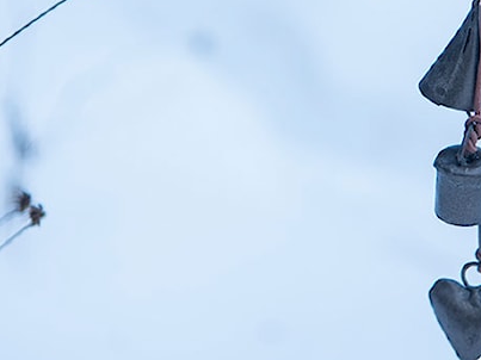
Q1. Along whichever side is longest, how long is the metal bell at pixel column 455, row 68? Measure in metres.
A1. I make the metal bell at pixel column 455, row 68 about 0.05 metres.

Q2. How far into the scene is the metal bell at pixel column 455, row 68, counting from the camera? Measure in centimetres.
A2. Roughly 51 centimetres from the viewpoint.

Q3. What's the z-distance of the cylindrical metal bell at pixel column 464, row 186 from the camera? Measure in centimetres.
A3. About 53 centimetres.

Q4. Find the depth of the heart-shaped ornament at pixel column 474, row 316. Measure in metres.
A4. About 0.54 metres.

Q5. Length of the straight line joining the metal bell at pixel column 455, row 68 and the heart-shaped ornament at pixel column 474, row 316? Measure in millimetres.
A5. It's about 122 millimetres.

